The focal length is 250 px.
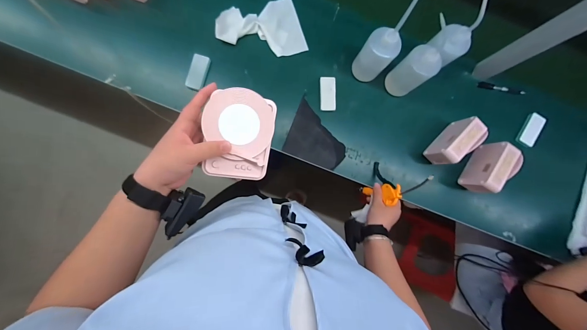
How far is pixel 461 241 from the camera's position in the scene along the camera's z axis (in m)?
0.92

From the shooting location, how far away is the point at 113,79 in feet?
2.08

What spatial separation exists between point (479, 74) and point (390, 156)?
335mm

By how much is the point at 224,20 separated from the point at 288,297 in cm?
65.8

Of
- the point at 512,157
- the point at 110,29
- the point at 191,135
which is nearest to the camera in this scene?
the point at 191,135

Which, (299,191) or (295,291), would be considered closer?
(295,291)

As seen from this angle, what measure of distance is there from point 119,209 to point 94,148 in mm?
1740

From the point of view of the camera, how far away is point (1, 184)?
1.34 metres

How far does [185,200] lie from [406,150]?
0.58 metres

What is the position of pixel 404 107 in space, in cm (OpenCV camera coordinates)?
(30.7, -16.0, 68.8)

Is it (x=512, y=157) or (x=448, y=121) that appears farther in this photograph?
(x=448, y=121)

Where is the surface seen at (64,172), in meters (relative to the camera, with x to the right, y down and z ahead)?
(-1.435, 0.050, 1.553)

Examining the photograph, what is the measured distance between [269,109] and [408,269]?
1.29m

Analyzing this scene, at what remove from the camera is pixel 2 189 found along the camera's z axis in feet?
4.42

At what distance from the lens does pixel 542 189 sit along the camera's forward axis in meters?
0.82

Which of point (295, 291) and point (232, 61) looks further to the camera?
point (232, 61)

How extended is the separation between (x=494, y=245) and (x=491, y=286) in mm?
126

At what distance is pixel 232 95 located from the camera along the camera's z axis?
348 mm

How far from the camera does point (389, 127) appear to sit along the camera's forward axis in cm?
69.4

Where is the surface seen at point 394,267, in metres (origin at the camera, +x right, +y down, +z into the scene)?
(0.205, 0.207, 0.500)

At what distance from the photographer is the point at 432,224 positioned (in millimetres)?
1154

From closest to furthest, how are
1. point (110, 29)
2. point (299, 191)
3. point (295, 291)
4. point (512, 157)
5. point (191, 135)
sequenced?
point (295, 291) → point (191, 135) → point (512, 157) → point (110, 29) → point (299, 191)

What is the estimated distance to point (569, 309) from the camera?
0.56 m
